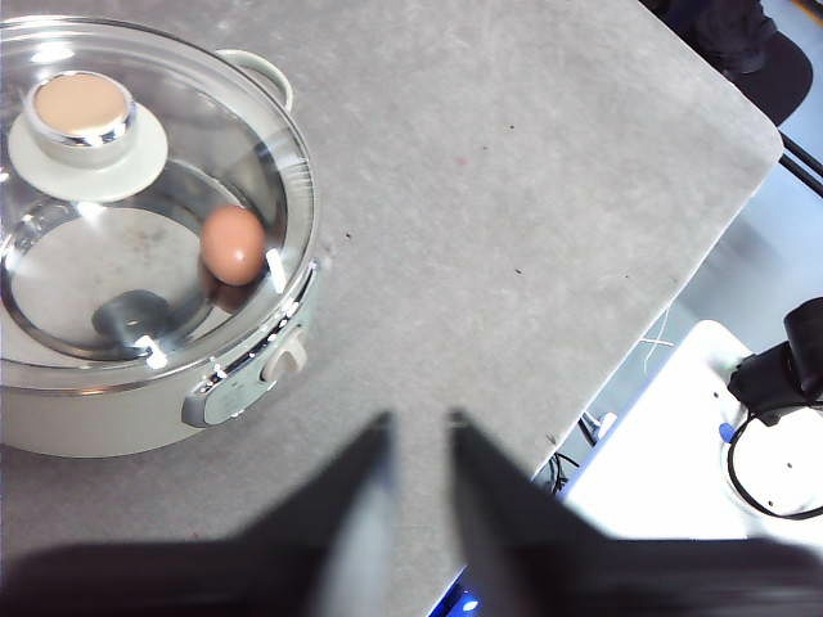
Prompt: Is the egg seen at column 233, row 237 too broad to fit between fingers with a 6 cm opening?
Options: No | Yes
Response: No

Prompt: Starting from the lid seen at column 135, row 131, which way in the image do you go to reach the egg seen at column 233, row 237: up or down?
Options: down | up
Response: down

Prompt: Left or right: in which direction does the egg seen at column 233, row 237 need to move to be horizontally centred, with the camera kept still?
Options: right | left
Response: right

